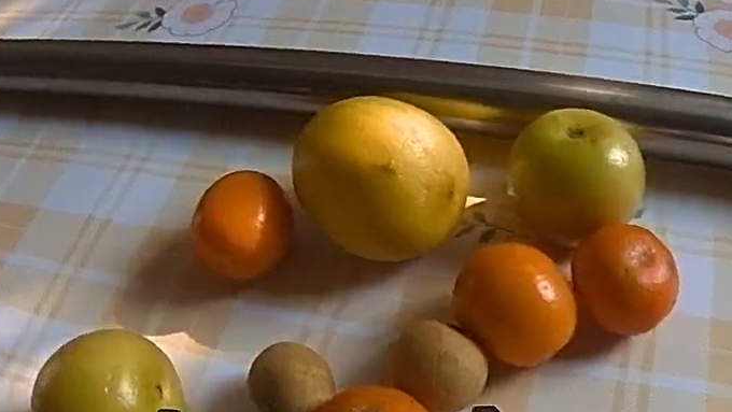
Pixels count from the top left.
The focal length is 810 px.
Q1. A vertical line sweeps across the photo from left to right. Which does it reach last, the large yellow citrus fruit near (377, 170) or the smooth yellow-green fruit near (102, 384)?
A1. the large yellow citrus fruit

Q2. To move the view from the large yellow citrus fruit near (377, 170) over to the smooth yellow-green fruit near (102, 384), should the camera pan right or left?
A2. left

